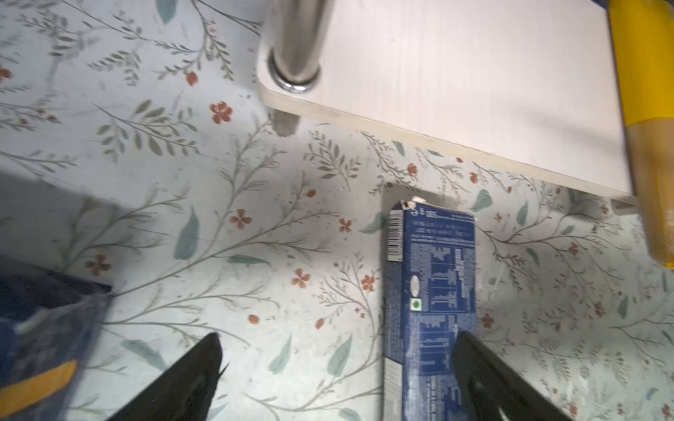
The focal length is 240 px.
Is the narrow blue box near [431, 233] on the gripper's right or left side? Right
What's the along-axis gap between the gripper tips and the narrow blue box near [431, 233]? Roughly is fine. 10 cm
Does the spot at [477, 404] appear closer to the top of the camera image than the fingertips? No
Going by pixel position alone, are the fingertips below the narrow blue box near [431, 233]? Yes
